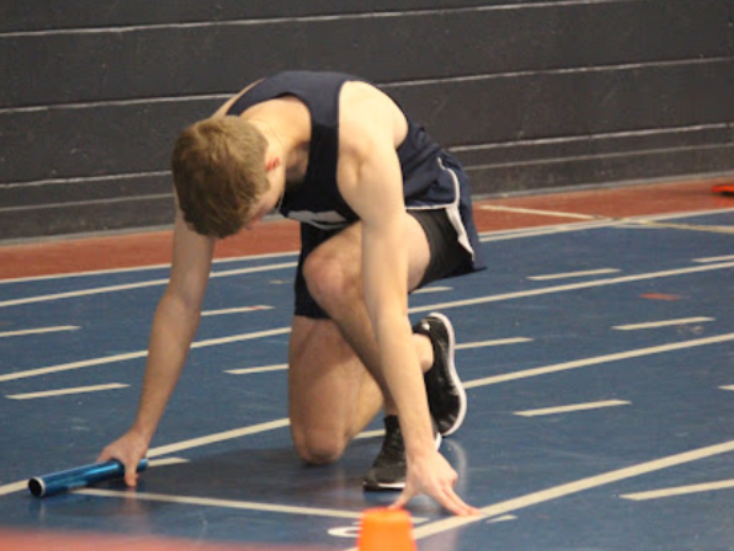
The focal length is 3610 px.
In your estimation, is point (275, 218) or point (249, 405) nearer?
point (249, 405)

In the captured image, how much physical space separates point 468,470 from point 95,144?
985cm

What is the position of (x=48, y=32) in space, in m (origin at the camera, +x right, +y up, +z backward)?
(-1.66, 1.26, -18.79)

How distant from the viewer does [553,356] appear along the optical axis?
41.6 feet

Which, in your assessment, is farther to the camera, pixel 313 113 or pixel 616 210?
pixel 616 210

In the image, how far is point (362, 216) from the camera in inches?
340

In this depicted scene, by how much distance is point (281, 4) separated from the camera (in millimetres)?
20265

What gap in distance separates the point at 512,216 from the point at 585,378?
327 inches

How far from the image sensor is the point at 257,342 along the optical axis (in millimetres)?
13382

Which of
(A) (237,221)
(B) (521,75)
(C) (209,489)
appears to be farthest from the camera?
(B) (521,75)

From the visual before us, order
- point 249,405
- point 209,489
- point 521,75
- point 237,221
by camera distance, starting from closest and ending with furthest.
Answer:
1. point 237,221
2. point 209,489
3. point 249,405
4. point 521,75

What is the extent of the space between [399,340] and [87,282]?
783 cm

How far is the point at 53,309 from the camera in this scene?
48.9 feet

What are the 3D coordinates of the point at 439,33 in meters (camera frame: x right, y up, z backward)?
(0.43, 1.43, -21.45)

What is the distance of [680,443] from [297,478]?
1.18 metres

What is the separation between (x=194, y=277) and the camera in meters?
9.27

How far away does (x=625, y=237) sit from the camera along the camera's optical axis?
18.4 m

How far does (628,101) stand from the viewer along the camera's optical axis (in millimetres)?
23097

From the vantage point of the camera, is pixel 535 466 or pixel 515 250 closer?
pixel 535 466

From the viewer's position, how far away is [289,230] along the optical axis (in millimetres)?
19327

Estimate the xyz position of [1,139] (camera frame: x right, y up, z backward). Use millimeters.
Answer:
(-1895, 708, -18747)

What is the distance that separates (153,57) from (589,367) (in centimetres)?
763

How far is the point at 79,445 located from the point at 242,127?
255 centimetres
